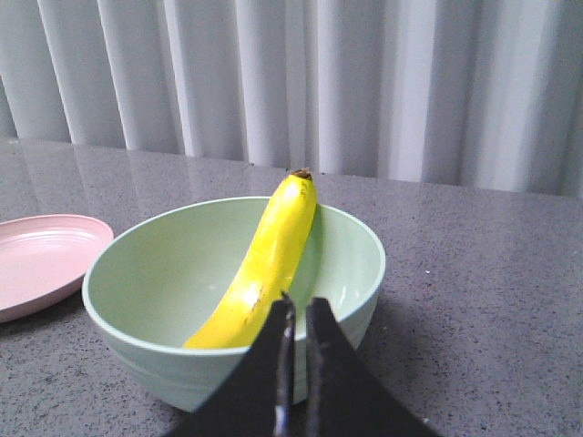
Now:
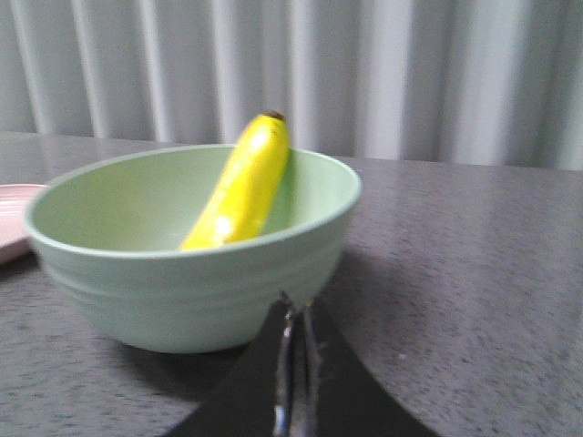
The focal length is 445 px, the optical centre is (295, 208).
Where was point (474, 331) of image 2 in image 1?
[493, 395]
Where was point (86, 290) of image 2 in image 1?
[145, 376]
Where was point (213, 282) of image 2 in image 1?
hidden
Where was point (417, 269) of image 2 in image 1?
[440, 320]
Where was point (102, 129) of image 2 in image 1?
[132, 140]
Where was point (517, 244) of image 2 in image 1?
[538, 292]
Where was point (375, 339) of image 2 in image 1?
[400, 401]
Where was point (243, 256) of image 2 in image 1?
hidden
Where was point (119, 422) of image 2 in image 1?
out of view
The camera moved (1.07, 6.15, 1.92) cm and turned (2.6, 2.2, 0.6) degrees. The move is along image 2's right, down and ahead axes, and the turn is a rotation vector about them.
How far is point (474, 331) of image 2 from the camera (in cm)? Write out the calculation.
Same point in image 1: (493, 395)
Lens distortion: small
Without the rotation = (493, 395) rotated by (-2.6, -2.2, -0.6) degrees = (479, 414)
Disparity in y = 414 - 331 = 83 px
Pixels from centre = 414 - 208 = 206 px
Depth = (focal length * move down - pixels from centre * move ahead) / disparity = (445 * 6.15 - 206 * 1.92) / 83 = (2736.75 - 395.52) / 83 = 2341.23 / 83 = 28.2 cm
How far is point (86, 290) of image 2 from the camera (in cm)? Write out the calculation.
Same point in image 1: (145, 376)
Lens distortion: small
Without the rotation = (145, 376) rotated by (-2.6, -2.2, -0.6) degrees = (125, 404)
Disparity in y = 404 - 290 = 114 px
Pixels from centre = 404 - 208 = 196 px
Depth = (focal length * move down - pixels from centre * move ahead) / disparity = (445 * 6.15 - 196 * 1.92) / 114 = (2736.75 - 376.32) / 114 = 2360.43 / 114 = 20.7 cm
